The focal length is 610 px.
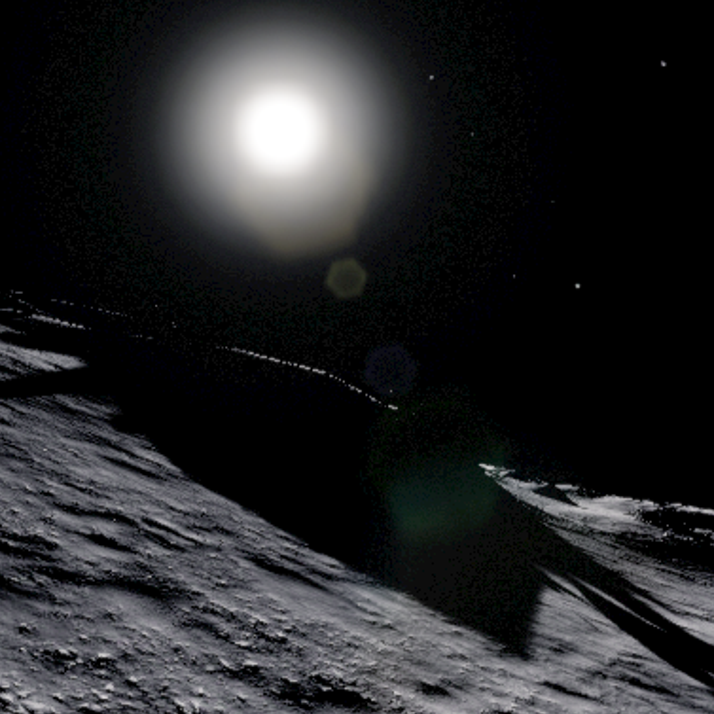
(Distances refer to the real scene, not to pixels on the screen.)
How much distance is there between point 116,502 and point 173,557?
180cm

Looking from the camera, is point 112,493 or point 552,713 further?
point 112,493

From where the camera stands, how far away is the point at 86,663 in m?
4.66

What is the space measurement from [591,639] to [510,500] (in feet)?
78.3

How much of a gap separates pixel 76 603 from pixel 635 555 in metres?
34.9

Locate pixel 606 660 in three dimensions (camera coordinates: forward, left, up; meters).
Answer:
(10.05, -4.05, -4.88)

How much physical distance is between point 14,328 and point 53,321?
997 cm

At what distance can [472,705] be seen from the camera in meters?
6.44

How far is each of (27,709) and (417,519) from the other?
1459cm

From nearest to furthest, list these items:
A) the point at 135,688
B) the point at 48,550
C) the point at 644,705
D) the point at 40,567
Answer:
the point at 135,688 → the point at 40,567 → the point at 48,550 → the point at 644,705

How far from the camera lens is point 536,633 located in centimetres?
1022

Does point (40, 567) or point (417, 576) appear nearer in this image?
point (40, 567)

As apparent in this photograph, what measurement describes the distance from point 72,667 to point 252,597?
2.83 meters

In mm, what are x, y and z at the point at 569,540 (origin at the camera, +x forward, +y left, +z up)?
(28851, -9984, -8579)

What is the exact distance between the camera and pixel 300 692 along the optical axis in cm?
542

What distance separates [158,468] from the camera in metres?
11.9

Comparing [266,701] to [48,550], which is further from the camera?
[48,550]

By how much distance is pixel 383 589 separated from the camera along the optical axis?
9469 mm

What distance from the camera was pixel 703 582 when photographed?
105 ft

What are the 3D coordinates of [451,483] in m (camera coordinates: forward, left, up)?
(29.78, -4.64, -6.13)

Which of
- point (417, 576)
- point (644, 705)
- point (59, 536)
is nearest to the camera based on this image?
point (59, 536)

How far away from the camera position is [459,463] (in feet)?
115

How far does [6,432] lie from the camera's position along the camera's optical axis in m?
10.3
